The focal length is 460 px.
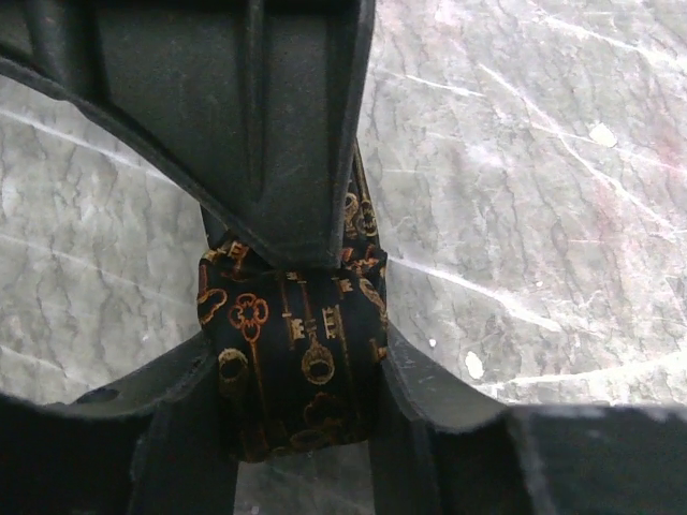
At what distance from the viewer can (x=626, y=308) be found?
0.537 ft

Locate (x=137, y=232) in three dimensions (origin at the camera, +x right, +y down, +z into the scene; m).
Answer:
(-0.072, -0.009, 0.160)

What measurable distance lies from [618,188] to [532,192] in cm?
3.4

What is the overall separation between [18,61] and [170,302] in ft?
0.293

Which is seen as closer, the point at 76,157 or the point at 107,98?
the point at 107,98

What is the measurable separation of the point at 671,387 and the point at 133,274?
0.185m

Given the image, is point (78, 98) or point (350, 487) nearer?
point (78, 98)

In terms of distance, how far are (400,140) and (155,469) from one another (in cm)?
14.6

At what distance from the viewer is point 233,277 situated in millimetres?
116

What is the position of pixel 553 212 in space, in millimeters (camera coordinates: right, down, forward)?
(77, -16, 173)

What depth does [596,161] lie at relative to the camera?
18.0 cm

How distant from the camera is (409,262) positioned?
0.163 meters

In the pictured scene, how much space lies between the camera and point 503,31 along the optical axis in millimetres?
196

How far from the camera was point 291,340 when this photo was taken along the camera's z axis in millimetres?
107

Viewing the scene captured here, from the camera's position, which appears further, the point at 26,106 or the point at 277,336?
the point at 26,106

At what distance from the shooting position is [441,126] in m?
0.181

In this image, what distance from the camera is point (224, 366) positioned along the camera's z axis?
0.328 feet
